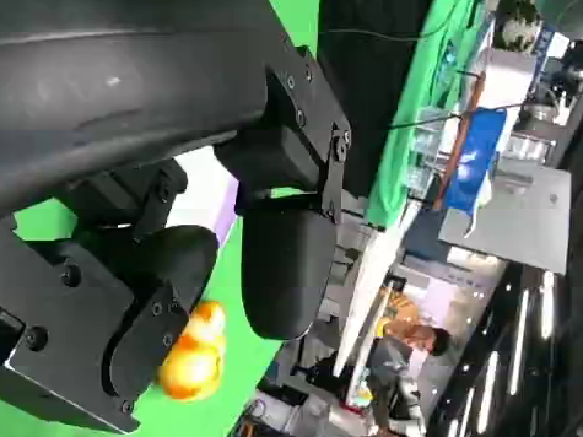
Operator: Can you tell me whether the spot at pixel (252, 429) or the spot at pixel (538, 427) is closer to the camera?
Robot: the spot at pixel (252, 429)
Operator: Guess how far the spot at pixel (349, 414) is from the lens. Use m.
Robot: 2.81 meters
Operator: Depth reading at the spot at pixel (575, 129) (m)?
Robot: 6.25 meters
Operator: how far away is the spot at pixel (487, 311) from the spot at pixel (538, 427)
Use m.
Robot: 1.56 meters
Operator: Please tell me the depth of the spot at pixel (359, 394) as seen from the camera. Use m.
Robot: 2.89 meters
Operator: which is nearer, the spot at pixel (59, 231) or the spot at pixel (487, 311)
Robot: the spot at pixel (59, 231)
